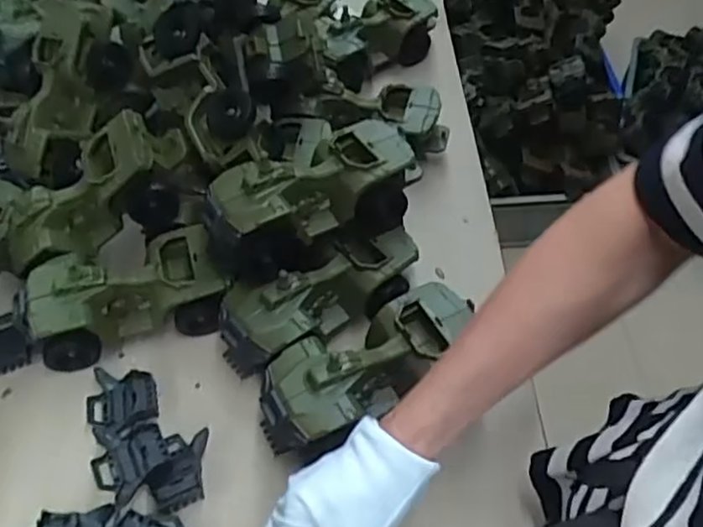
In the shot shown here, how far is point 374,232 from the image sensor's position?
0.587m

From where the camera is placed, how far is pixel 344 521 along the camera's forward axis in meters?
0.391

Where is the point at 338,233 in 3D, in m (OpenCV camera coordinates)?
(-0.011, -0.026, 0.579)

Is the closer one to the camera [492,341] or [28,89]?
[492,341]

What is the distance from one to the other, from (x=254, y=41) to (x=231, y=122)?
11.0 centimetres

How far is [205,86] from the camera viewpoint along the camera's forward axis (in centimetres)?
60.9

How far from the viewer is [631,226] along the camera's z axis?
1.247 ft

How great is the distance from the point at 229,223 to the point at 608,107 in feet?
3.866

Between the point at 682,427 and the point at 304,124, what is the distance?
47.7 cm

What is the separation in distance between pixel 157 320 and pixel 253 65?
0.269m

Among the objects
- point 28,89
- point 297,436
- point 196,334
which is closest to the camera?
point 297,436

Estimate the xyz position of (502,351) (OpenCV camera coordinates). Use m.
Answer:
(0.091, 0.053, 0.396)

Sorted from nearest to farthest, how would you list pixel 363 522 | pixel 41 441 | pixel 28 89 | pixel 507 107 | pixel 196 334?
1. pixel 363 522
2. pixel 41 441
3. pixel 196 334
4. pixel 28 89
5. pixel 507 107

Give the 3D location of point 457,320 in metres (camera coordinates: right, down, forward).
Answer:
(0.087, 0.047, 0.537)

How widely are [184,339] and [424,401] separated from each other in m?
0.270

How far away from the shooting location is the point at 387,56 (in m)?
0.819

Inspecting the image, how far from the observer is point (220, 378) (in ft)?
1.881

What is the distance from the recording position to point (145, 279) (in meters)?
0.565

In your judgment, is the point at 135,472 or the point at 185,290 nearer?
the point at 135,472

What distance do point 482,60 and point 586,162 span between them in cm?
32.0

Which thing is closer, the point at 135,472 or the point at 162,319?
the point at 135,472

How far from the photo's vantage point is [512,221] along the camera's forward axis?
143.9 centimetres

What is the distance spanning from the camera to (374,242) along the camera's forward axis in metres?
0.588
